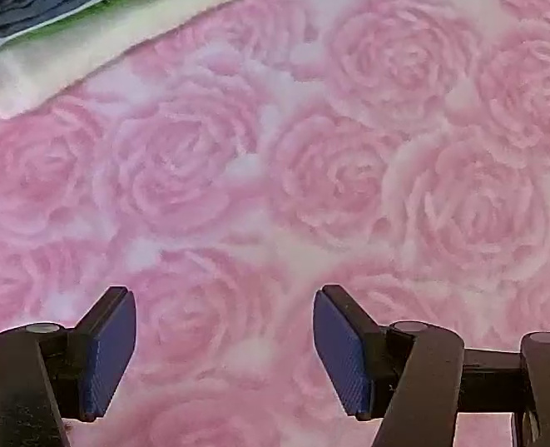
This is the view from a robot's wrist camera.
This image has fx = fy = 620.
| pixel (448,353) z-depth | 3.6 in |
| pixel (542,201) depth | 16.7 in |
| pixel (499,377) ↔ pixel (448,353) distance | 0.3 in |
